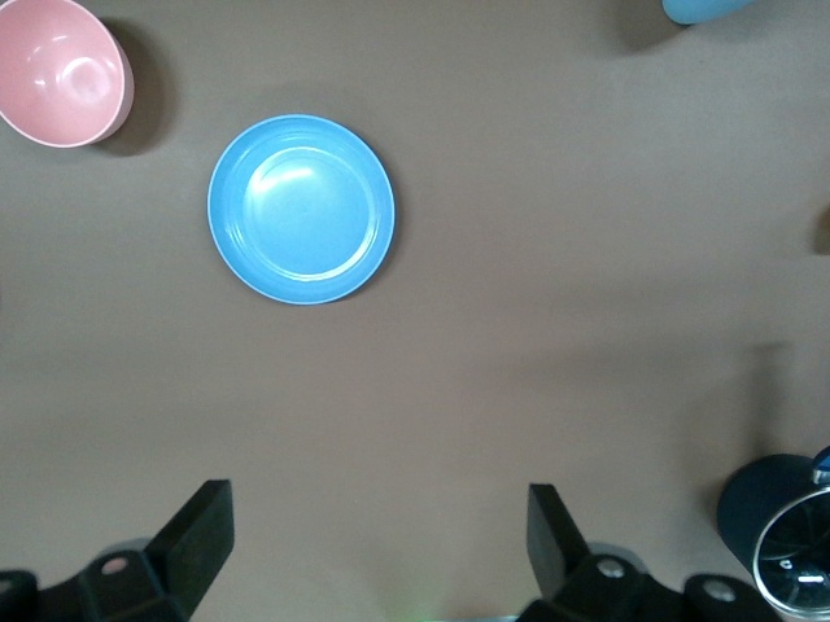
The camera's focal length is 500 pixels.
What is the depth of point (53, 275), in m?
0.573
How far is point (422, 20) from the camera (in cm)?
51.2
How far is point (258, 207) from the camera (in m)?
0.548
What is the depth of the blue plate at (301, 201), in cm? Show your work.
Real size ≈ 19.9 cm
Edge pixels: (300, 115), (300, 303)
Apparent size = 303 − 115 = 188 px
Distance from the camera = focal length × real size / apparent size = 500 × 19.9 / 188 = 52.9 cm
